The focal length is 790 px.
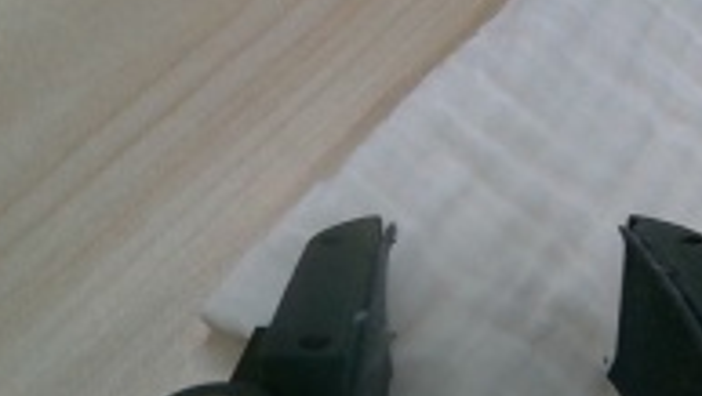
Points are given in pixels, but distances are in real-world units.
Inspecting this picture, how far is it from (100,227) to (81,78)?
0.028 meters

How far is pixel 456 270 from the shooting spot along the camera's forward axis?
0.126m

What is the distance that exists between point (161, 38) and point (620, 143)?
0.084m

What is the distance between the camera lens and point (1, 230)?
0.120m

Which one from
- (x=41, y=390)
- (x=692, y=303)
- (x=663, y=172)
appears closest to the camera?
(x=692, y=303)

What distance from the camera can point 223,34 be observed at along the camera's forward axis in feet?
0.469

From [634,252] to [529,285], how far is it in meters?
0.037

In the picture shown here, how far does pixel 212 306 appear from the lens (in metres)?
0.119

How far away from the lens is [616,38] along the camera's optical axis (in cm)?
15.5

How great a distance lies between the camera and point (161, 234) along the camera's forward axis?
12.3 centimetres

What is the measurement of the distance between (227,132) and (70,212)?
0.027 m

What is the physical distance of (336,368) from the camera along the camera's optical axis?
7.1 cm

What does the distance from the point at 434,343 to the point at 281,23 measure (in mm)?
64

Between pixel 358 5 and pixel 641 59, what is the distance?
5.7 centimetres

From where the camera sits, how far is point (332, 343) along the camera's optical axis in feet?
0.242

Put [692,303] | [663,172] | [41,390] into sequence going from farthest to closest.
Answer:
1. [663,172]
2. [41,390]
3. [692,303]

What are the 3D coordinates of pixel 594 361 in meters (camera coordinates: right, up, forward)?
(0.039, -0.026, 0.122)

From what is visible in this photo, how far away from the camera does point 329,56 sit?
0.143 metres

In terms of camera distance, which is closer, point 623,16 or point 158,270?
point 158,270

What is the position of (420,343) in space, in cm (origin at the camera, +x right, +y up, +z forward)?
(1.1, -2.2, 12.0)

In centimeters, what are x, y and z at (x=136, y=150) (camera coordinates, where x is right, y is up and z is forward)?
(-3.4, 0.7, 12.9)

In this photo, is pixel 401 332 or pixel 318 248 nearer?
pixel 318 248
